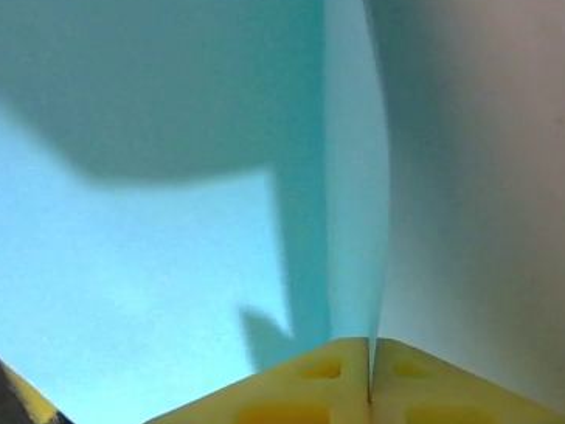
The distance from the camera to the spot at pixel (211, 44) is 0.092 metres.
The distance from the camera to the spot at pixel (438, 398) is 0.073 metres.
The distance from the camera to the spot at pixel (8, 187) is 0.105 metres.
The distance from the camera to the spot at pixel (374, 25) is 0.086 metres.
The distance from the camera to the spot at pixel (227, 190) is 0.104 metres.
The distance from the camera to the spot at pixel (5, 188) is 0.105 metres.
